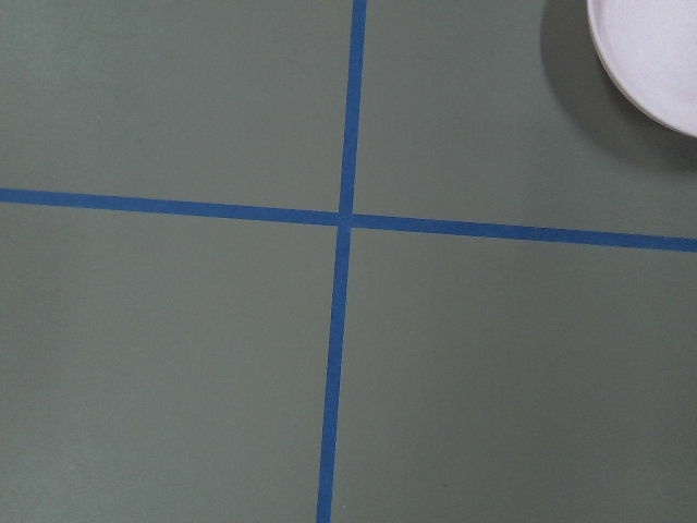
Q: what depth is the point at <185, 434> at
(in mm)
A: approximately 352 mm
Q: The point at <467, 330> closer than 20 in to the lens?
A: yes
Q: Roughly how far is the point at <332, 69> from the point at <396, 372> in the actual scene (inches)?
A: approximately 8.5 in
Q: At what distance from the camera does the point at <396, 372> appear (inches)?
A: approximately 13.8 in
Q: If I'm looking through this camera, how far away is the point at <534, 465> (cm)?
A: approximately 35.0 cm
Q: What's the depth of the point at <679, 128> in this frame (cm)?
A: approximately 33.7 cm
